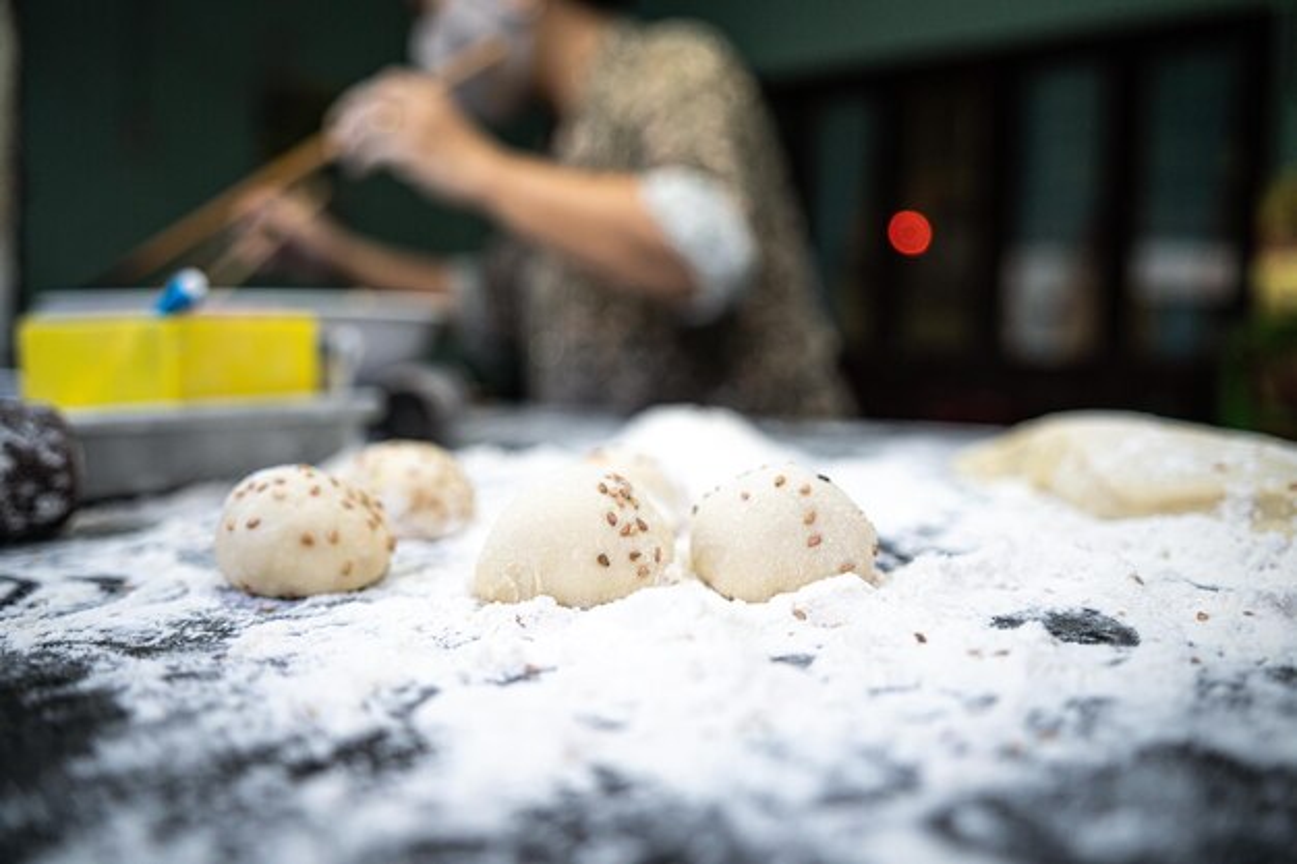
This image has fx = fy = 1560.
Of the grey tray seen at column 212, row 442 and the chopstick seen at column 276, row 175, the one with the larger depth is the chopstick.
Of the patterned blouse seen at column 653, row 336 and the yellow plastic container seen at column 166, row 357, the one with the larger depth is the patterned blouse.
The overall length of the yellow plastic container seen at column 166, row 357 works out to 0.2 meters.
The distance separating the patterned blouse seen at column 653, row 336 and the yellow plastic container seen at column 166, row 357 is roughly 0.6 meters.
